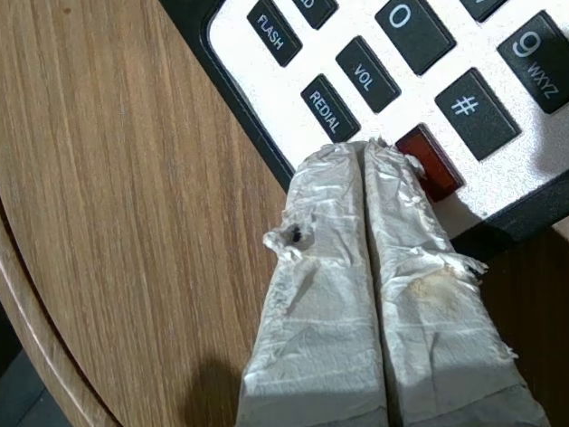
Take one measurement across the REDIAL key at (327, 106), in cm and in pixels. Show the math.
Physical size: about 1.5 cm
Edge pixels: (311, 83), (350, 139)
Size in pixels = sqrt((350 - 311)^2 + (139 - 83)^2) = 68 px
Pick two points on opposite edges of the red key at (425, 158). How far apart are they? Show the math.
Physical size: about 1.5 cm
Edge pixels: (408, 132), (450, 195)
Size in pixels = sqrt((450 - 408)^2 + (195 - 132)^2) = 76 px
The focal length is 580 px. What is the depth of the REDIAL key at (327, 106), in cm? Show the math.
Depth = focal length * physical size / size in pixels = 580 * 1.5 / 68 = 12.8 cm
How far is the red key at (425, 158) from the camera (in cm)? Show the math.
Depth = focal length * physical size / size in pixels = 580 * 1.5 / 76 = 11.4 cm
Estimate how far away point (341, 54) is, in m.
0.120
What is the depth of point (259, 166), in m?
0.181
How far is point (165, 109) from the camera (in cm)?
19.8
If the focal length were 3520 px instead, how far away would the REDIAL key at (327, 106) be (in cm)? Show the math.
Depth = focal length * physical size / size in pixels = 3520 * 1.5 / 68 = 77.6 cm
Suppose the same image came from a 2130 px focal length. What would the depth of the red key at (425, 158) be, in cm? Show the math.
Depth = focal length * physical size / size in pixels = 2130 * 1.5 / 76 = 42.0 cm
